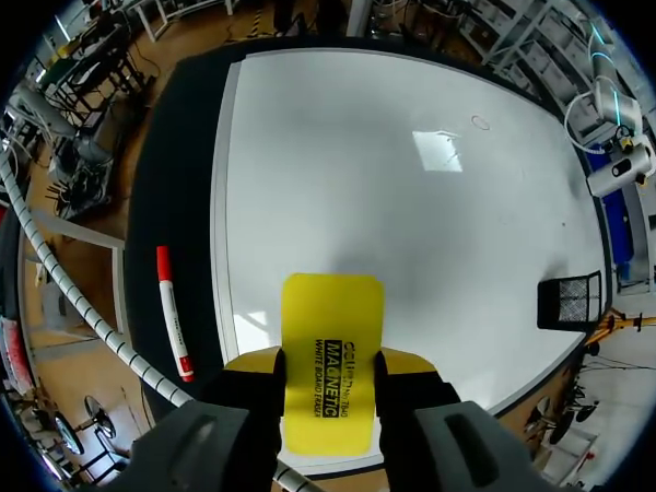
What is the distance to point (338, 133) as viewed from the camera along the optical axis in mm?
239

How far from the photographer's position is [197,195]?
0.715 feet

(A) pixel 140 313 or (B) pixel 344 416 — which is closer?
(B) pixel 344 416

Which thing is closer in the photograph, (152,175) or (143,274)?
(143,274)

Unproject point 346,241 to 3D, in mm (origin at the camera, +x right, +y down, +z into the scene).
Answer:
(17, -5, 217)

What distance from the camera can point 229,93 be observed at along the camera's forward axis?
24.3 centimetres

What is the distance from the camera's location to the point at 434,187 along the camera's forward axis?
9.34 inches

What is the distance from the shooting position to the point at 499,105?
0.962 feet

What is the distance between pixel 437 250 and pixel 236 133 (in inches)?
10.25

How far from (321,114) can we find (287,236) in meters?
0.155

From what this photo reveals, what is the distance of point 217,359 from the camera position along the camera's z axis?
0.190 meters

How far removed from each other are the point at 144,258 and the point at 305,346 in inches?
8.90

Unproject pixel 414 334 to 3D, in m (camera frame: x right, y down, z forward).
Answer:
(0.086, 0.087, 0.206)

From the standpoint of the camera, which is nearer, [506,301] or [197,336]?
[197,336]

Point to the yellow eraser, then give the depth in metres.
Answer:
[334, 311], 0.104 metres

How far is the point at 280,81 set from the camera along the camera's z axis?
0.826 ft

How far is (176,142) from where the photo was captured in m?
0.229

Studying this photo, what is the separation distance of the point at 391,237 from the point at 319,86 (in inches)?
8.61
